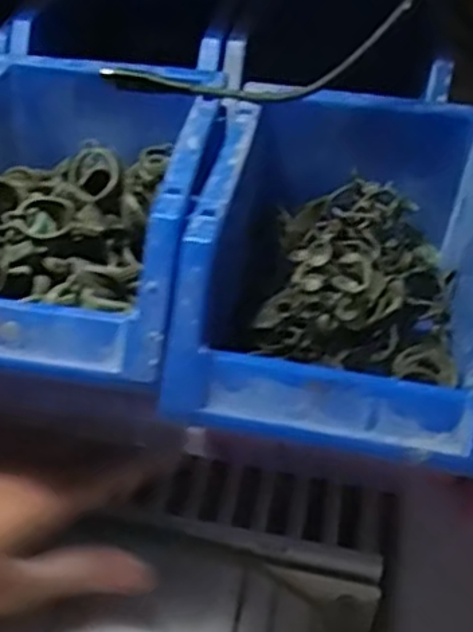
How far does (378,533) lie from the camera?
0.408 metres

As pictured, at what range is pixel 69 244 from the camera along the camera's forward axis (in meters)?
0.329

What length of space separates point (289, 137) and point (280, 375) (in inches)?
5.73

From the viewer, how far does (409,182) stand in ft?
1.280

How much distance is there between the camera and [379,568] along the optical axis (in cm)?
38.8

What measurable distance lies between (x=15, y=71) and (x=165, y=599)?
0.266m

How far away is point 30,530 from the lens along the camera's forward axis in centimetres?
31.8

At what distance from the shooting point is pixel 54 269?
0.325m

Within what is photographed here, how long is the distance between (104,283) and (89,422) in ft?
0.189

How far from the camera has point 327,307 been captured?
300mm

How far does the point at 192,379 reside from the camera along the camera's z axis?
10.81 inches

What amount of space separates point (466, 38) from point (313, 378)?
466mm

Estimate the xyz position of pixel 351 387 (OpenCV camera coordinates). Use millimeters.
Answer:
(40, 26, 276)

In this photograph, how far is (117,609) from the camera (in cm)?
34.9

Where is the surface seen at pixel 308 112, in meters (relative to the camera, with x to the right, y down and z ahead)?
(0.032, -0.093, 0.362)

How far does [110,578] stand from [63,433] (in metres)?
0.067

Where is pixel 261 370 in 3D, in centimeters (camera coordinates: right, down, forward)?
(0.8, 2.0, 27.5)
